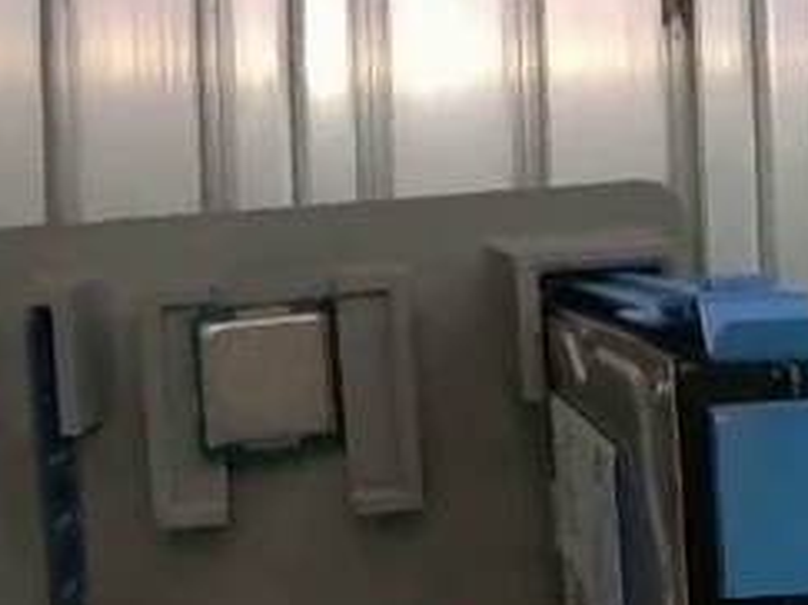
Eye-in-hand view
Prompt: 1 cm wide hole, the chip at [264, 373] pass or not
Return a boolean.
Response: false

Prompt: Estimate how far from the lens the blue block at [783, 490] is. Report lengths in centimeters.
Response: 17.9 cm

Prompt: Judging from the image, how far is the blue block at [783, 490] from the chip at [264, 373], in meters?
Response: 0.164 m

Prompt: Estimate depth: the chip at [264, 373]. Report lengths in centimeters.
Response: 31.9 cm

